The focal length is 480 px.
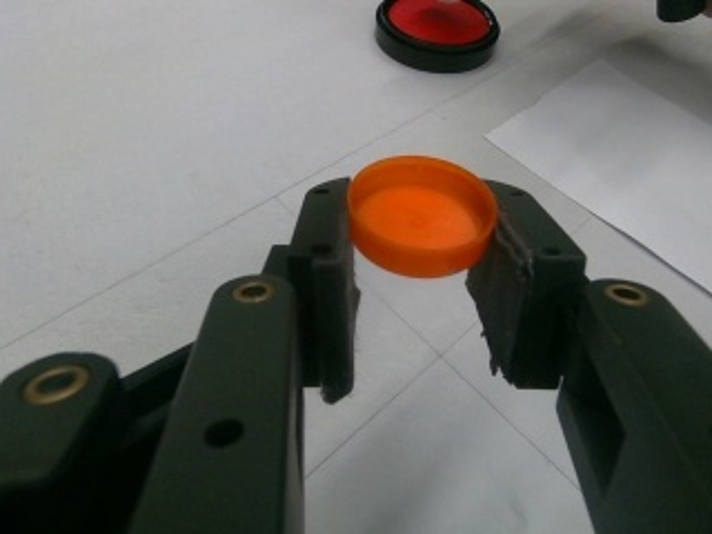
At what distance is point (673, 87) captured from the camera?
0.861 feet

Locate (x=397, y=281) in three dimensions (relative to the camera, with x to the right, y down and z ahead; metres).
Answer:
(0.015, 0.005, 0.178)

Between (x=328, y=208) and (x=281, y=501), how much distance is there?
64 millimetres

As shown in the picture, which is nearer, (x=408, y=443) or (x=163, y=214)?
(x=408, y=443)

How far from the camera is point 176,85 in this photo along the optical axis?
23.7cm

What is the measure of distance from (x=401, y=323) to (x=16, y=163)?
169 mm

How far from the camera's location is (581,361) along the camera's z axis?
0.077 m

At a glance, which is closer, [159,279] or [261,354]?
[261,354]

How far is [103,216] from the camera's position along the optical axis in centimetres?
18.8

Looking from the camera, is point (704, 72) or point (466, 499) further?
point (704, 72)

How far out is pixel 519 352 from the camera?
88 mm

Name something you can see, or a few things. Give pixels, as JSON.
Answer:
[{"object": "orange cap", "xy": [421, 214]}]

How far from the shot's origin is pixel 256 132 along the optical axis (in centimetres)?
22.0

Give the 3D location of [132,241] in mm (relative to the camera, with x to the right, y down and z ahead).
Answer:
(-82, -9, 182)

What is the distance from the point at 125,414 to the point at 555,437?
0.415ft

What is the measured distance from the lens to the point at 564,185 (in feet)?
0.693

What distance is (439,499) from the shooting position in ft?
0.443

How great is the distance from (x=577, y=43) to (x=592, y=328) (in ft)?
0.895
